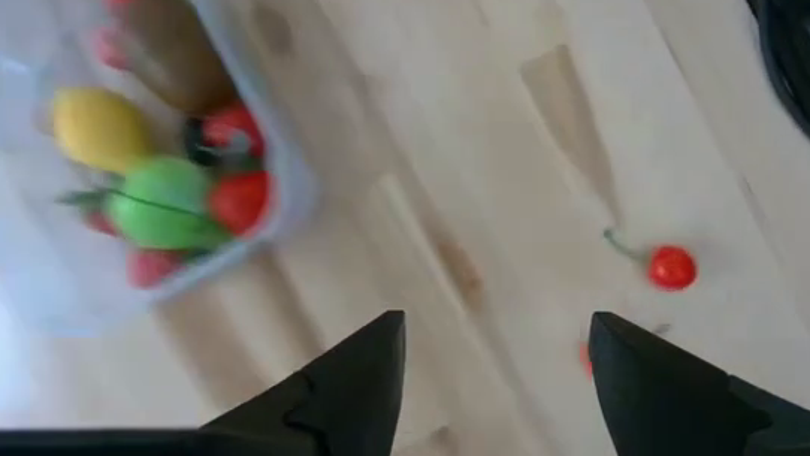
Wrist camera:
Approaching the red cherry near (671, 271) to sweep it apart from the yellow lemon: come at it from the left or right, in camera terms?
left
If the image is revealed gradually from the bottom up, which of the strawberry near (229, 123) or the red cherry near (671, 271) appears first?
the red cherry
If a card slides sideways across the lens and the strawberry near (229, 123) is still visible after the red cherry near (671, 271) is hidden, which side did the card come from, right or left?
right
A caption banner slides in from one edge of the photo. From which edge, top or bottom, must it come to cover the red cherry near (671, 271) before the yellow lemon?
bottom
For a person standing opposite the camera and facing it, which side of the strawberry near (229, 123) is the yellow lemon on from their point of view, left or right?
right
